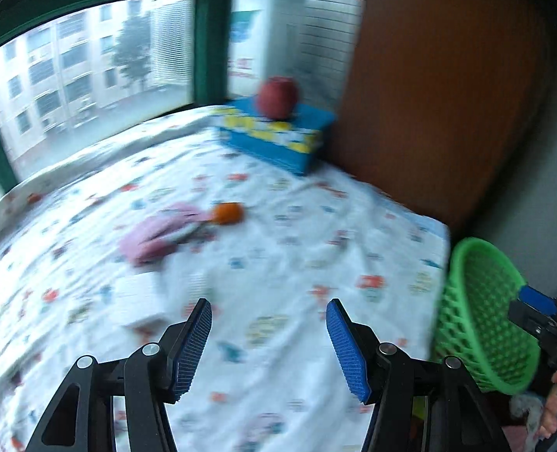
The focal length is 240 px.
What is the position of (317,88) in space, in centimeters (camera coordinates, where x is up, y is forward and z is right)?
(66.2, 100.5, 19.2)

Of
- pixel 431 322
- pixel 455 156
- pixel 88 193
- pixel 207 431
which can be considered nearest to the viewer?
pixel 207 431

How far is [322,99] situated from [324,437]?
119.9 centimetres

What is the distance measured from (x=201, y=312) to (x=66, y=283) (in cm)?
30.2

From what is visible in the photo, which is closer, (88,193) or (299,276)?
(299,276)

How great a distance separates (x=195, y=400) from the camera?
0.176 meters

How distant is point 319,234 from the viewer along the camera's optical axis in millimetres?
343

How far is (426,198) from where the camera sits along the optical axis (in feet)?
1.234

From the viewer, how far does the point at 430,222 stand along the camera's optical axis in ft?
1.219

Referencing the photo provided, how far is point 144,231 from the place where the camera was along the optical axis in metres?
0.288

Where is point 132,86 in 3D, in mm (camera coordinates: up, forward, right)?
(378, 461, -374)

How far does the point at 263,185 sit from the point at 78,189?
39.2 centimetres

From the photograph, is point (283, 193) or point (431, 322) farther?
point (283, 193)

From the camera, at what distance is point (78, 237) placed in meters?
0.288

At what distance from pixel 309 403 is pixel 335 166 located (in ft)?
1.344

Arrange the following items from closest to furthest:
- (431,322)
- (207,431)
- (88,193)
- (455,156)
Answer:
1. (207,431)
2. (431,322)
3. (455,156)
4. (88,193)

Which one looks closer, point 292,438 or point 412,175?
point 292,438

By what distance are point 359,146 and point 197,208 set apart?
0.996ft

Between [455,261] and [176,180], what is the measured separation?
0.472 meters

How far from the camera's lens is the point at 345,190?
1.380 ft

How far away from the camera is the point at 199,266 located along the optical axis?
0.286m

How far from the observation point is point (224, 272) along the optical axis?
0.285m

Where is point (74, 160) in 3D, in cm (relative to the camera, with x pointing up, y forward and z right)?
(16.0, 37.7, -45.4)
